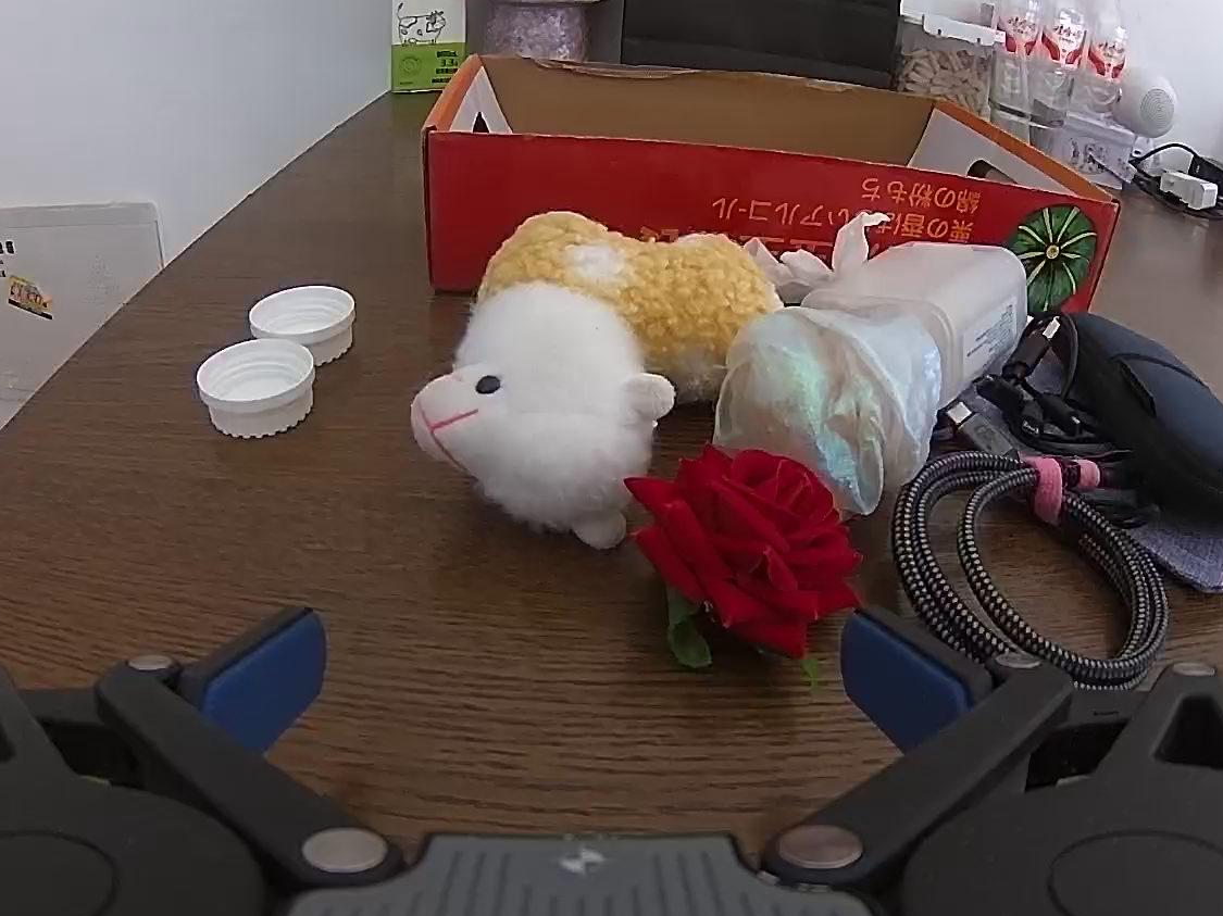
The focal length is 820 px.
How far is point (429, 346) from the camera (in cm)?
30.8
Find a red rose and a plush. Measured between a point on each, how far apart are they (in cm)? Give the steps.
Red rose: at (751, 541), depth ~ 17.3 cm
Plush: at (546, 409), depth ~ 20.0 cm
Gap in the image plane ~ 5.4 cm
Depth gap = 20.0 - 17.3 = 2.7 cm
Straight-line distance = sqrt(gap in the image plane**2 + depth gap**2) = sqrt(5.4**2 + 2.7**2) = 6.0 cm
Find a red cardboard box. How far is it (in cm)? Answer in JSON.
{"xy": [660, 154], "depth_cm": 30.9}
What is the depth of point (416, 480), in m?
0.24
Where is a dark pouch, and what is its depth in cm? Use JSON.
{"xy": [1198, 463], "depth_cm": 20.2}
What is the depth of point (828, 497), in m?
0.19
